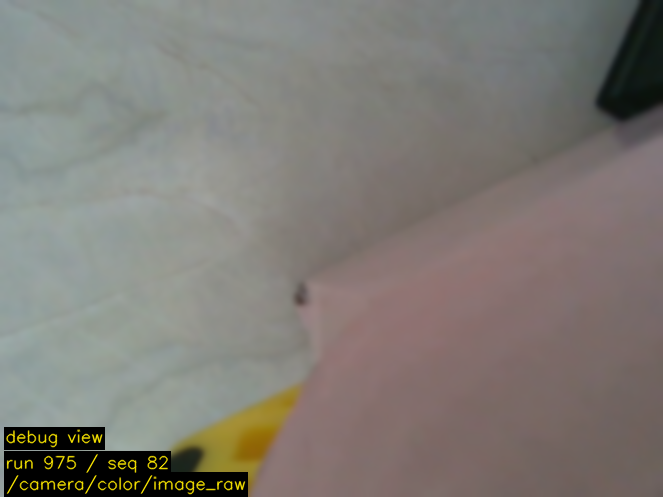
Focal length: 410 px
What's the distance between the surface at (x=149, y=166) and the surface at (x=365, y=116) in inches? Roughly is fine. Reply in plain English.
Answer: roughly 4 inches
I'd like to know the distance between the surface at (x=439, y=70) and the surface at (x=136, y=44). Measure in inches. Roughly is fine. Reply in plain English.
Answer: approx 6 inches
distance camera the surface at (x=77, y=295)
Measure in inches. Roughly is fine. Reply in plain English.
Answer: 7 inches.
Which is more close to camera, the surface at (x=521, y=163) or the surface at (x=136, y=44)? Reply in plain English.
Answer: The surface at (x=136, y=44) sits closer.
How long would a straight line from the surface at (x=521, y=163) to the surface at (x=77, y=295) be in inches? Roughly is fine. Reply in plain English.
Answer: It comes to 9 inches.
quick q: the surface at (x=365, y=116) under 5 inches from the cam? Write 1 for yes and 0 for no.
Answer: 0
